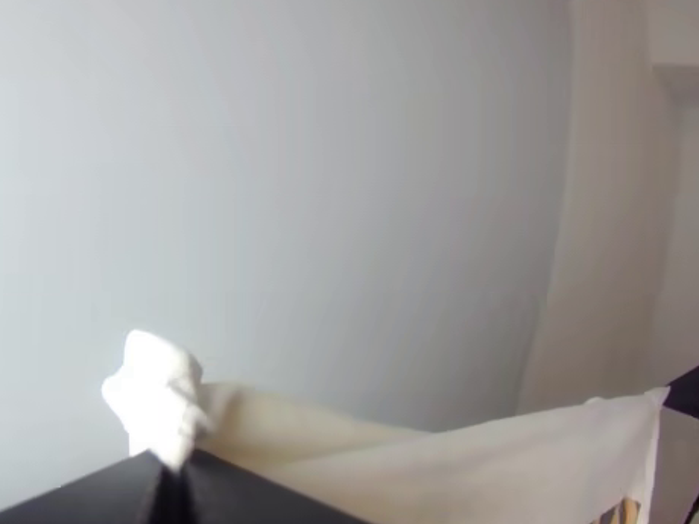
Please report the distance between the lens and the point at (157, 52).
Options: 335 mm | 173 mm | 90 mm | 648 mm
648 mm
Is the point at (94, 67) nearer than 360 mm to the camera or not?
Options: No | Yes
No
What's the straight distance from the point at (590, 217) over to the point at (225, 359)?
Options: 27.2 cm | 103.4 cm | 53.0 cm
103.4 cm
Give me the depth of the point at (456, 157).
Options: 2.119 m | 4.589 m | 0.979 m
0.979 m
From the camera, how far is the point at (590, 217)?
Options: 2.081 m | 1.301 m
1.301 m
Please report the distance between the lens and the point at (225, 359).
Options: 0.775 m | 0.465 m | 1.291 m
0.775 m
